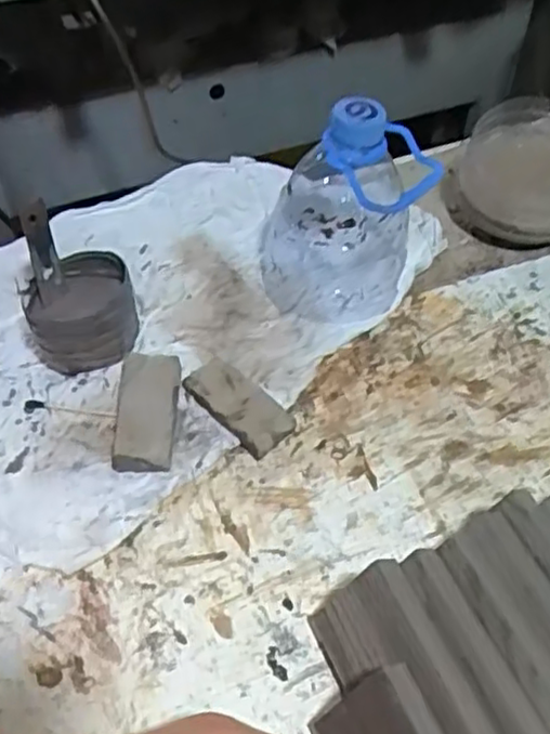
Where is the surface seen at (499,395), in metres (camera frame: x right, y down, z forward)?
(0.143, 0.018, 0.470)

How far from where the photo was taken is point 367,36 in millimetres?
1510

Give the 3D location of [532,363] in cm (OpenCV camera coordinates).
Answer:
(16.9, -0.2, 48.7)

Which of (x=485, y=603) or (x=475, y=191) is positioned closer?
(x=485, y=603)

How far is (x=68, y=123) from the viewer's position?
4.761 ft

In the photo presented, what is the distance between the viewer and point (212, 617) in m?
0.38

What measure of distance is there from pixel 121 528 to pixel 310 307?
20.1 centimetres

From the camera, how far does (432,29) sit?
1.58 metres

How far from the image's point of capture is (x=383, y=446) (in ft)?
1.46

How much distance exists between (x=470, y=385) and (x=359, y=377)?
0.234 ft

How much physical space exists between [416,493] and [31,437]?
227 mm

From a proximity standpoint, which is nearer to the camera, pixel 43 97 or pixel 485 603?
pixel 485 603

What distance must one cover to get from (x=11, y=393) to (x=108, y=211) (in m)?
0.18

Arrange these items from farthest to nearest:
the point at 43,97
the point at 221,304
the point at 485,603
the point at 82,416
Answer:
1. the point at 43,97
2. the point at 221,304
3. the point at 82,416
4. the point at 485,603

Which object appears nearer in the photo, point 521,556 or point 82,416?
point 521,556

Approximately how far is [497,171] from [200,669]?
417 mm

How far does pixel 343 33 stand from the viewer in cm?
146.4

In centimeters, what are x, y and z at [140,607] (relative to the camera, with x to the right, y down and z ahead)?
(-6.9, 12.3, 37.8)

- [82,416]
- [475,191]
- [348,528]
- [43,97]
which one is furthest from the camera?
[43,97]

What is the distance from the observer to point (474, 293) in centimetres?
52.7

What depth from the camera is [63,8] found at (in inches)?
40.68

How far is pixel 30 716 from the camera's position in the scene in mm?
344

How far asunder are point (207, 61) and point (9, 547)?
1.31 metres
